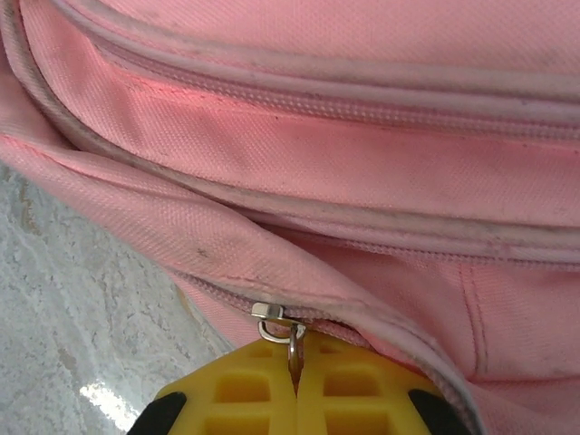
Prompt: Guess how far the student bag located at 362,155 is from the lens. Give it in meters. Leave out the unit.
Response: 0.076

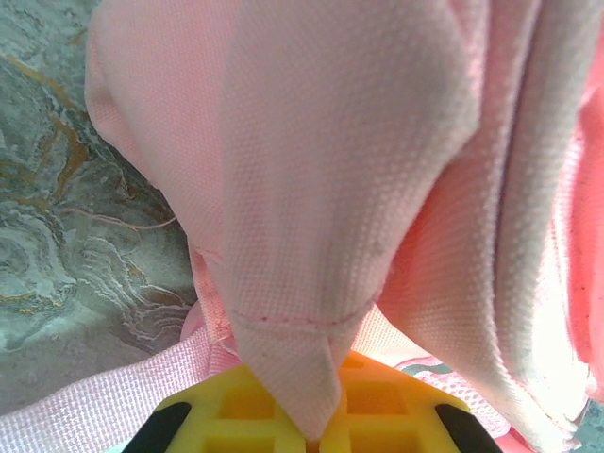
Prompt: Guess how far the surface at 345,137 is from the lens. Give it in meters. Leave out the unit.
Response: 0.052

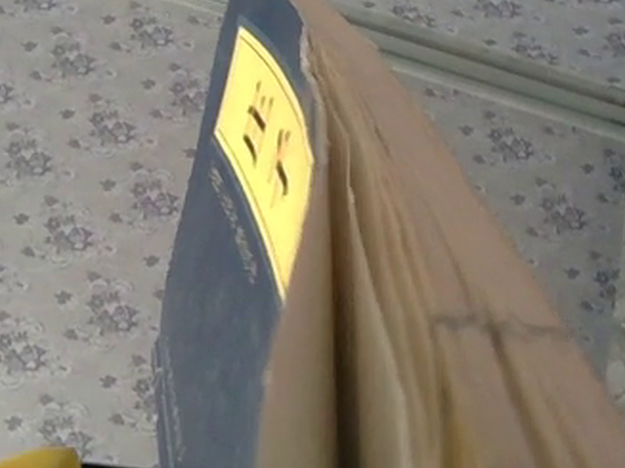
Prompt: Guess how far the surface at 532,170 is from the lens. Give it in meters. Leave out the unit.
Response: 0.781

